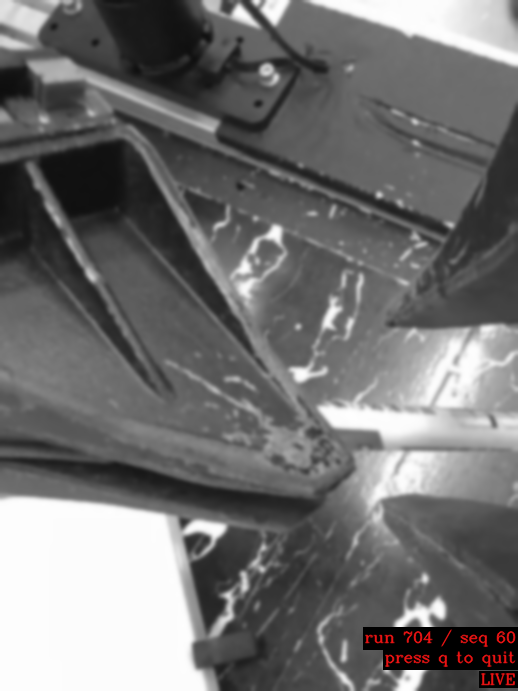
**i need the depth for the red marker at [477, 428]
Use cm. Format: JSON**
{"answer_cm": 14.1}

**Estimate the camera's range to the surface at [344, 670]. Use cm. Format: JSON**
{"answer_cm": 31.1}

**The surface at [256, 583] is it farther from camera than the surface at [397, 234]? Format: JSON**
{"answer": false}

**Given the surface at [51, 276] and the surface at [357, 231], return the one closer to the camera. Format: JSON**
{"answer": "surface at [51, 276]"}

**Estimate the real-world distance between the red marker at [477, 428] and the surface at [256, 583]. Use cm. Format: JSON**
{"answer_cm": 23.1}

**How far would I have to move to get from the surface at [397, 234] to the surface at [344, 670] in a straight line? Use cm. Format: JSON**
{"answer_cm": 26.0}

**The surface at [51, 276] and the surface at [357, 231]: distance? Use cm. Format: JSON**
{"answer_cm": 31.1}

